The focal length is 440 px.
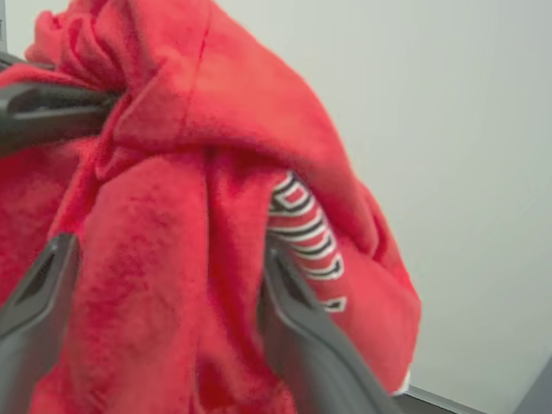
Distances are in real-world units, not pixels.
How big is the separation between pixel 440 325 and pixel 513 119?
0.975ft

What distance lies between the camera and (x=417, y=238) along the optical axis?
0.65 metres

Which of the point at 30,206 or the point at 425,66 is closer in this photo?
the point at 30,206

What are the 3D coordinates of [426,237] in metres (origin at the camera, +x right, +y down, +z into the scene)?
(0.198, 0.042, 0.649)

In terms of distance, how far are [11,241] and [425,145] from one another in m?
0.57

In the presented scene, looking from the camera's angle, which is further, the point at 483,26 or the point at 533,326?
the point at 533,326

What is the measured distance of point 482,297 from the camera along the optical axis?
26.11 inches

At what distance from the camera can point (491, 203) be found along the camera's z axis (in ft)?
2.02

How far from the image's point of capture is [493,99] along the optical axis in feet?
1.88

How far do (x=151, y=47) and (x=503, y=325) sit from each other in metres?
0.70

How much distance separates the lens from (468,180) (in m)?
0.61

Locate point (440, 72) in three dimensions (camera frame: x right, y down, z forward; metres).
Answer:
(0.188, -0.158, 0.573)

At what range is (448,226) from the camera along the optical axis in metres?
0.64

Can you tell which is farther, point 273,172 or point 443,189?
point 443,189

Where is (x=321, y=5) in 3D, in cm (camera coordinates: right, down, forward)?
(5.3, -24.9, 57.1)

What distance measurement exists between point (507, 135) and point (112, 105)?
1.887 feet

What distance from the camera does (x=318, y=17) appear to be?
57.7 centimetres

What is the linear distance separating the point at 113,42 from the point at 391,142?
553 millimetres

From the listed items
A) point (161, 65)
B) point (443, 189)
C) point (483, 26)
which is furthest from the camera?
point (443, 189)

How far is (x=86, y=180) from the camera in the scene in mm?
93

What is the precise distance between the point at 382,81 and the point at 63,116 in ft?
1.78

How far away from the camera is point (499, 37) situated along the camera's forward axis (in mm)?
549

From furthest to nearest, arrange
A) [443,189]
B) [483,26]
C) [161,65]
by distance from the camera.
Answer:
[443,189]
[483,26]
[161,65]
